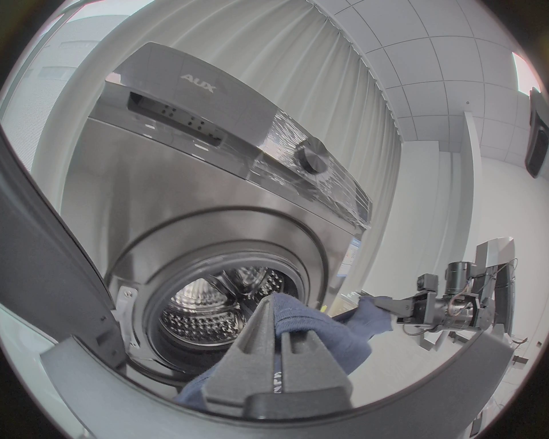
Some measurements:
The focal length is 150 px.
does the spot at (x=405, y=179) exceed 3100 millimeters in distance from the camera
no

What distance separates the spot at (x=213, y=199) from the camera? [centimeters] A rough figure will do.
~17 centimeters

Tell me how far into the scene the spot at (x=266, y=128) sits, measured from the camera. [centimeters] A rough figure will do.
~17 centimeters

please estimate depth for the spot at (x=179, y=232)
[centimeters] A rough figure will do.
~16 centimeters

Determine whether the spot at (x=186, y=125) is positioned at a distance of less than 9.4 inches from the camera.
yes

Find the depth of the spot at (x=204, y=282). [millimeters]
~484 millimeters

